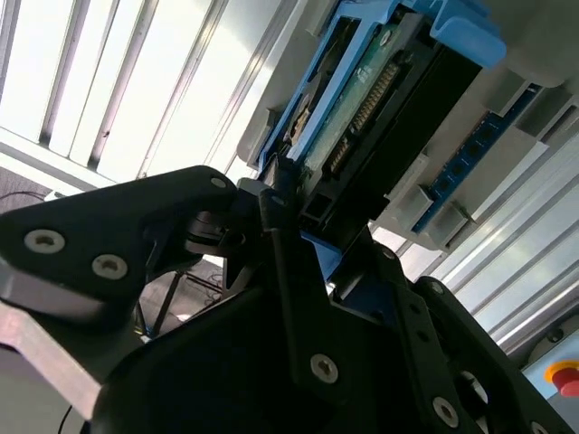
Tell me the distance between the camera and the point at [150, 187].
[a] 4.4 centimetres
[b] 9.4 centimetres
b
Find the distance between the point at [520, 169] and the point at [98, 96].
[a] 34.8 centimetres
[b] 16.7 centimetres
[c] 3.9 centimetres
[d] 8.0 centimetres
a
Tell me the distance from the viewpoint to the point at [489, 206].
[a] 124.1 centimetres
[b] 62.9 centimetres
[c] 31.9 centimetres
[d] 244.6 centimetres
c
